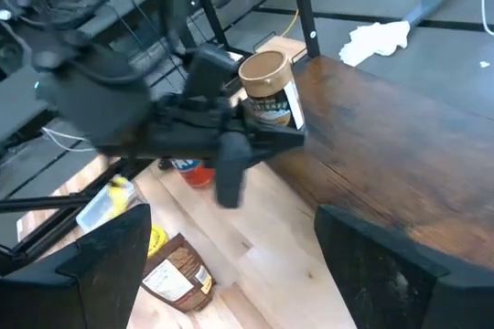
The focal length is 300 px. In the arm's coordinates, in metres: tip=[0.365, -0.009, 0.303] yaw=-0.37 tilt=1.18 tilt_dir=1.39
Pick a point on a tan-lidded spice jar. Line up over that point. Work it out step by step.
Tan-lidded spice jar: pixel (266, 85)
Going straight down, the gripper lands: below the image
Gap right in the image ≈ 0.016 m
Gap up in the image ≈ 0.239 m
Image right, in the arm's axes = (cos(yaw), sin(yaw)) = (cos(-0.37), sin(-0.37)) = (0.932, -0.362)
Image up, in the arm's axes = (-sin(yaw), cos(yaw)) = (0.362, 0.932)
Move = gap right × image right + gap up × image up = 0.016 × (0.932, -0.362) + 0.239 × (0.362, 0.932) = (0.101, 0.217) m
Goal = tip + move = (0.365, -0.009) + (0.101, 0.217) = (0.466, 0.208) m
Length of the move = √(0.101² + 0.217²) = 0.239 m
Lined up to begin with (within 0.02 m)? 0.239 ≥ 0.02, so no
